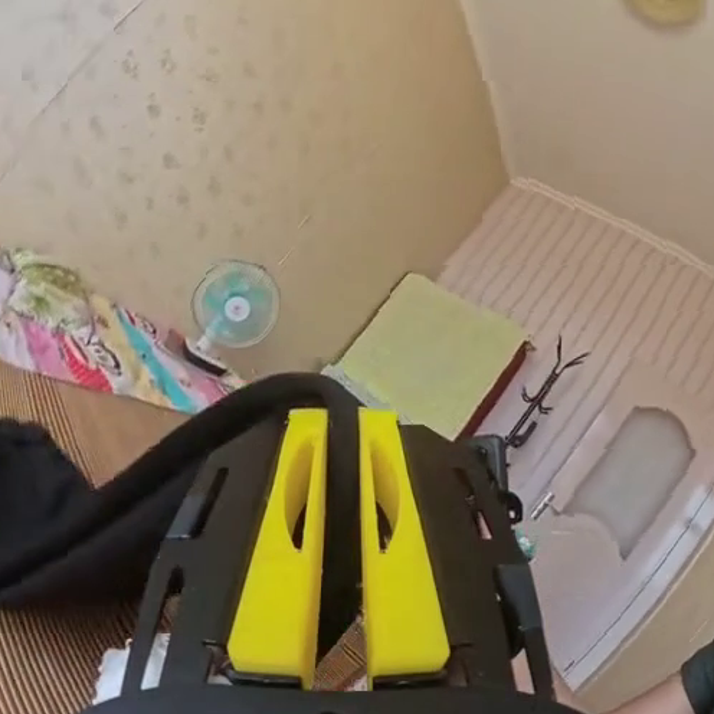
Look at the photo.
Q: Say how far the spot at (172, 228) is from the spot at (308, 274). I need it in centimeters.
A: It's about 90.6 cm.
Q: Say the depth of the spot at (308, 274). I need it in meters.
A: That's 2.428 m.
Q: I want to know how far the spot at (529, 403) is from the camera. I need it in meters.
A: 2.640 m from the camera.
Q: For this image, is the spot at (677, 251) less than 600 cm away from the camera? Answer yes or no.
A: Yes.
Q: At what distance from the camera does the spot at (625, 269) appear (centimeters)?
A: It's roughly 280.3 cm from the lens.
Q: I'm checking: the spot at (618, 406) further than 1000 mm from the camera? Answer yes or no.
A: Yes.
